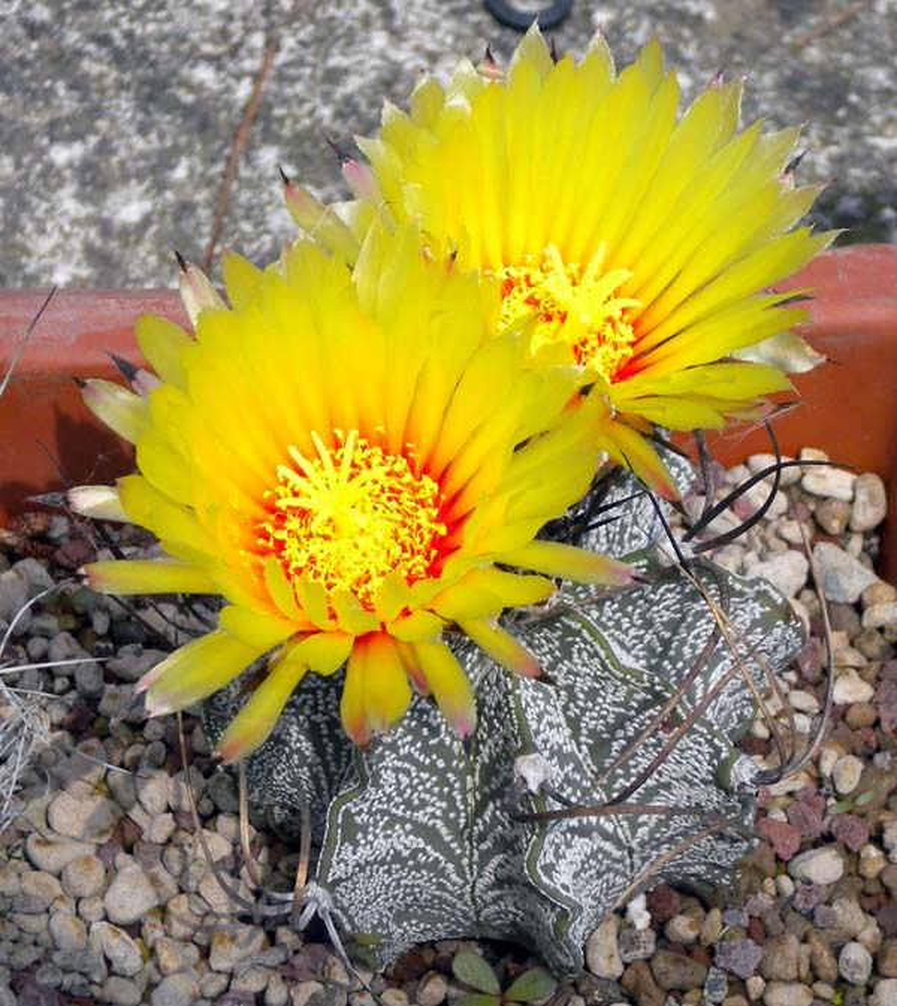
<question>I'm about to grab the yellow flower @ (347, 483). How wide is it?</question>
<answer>Approximately 0.072 m.</answer>
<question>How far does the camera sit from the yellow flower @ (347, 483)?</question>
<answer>Somewhere near 0.330 m.</answer>
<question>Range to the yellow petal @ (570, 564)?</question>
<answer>The camera is 0.299 m from the yellow petal @ (570, 564).</answer>
